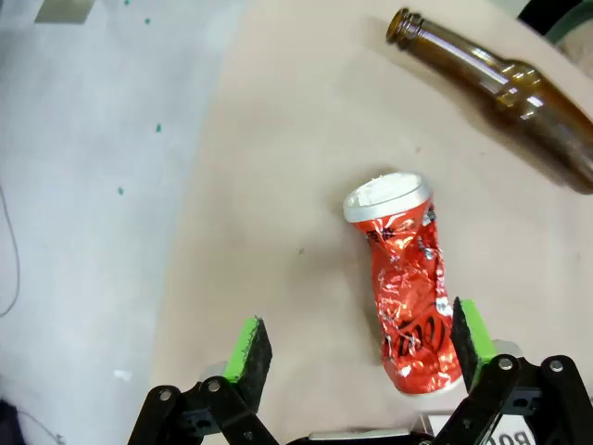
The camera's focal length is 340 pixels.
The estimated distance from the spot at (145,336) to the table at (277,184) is 1097 millimeters.
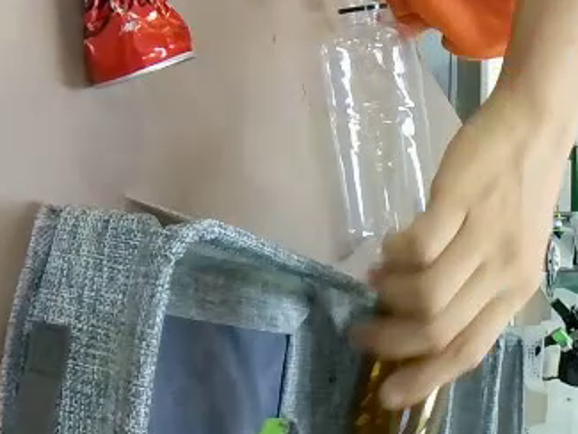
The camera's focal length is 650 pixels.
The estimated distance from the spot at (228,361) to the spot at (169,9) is 216 millimeters.
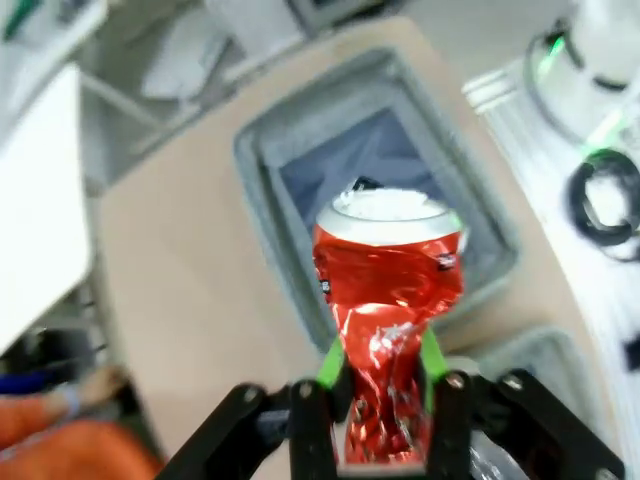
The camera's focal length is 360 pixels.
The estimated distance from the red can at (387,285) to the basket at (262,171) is 337 millimeters.
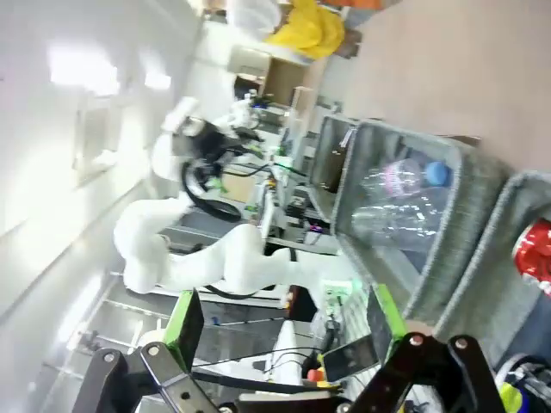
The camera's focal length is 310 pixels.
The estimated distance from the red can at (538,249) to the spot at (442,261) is 108 millimeters.
